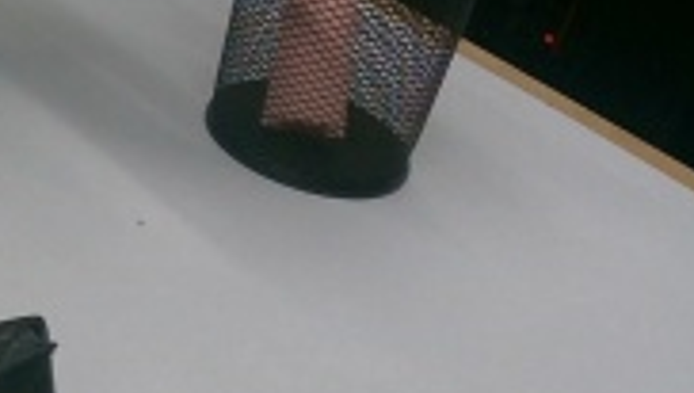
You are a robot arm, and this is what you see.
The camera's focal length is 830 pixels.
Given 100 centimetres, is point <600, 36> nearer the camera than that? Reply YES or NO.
NO
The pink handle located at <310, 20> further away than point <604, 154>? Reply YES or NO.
NO
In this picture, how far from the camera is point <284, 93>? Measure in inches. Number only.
11.5
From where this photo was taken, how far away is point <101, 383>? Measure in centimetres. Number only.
19.1
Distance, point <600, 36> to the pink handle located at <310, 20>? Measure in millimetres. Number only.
1645
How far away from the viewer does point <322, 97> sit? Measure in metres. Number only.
0.290
